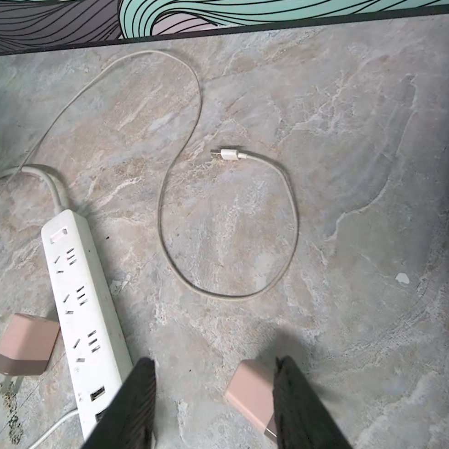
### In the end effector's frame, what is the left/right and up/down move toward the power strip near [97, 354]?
Move the gripper 0.092 m to the left and 0.132 m down.

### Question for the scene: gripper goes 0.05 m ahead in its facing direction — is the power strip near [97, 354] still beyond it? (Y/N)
Y

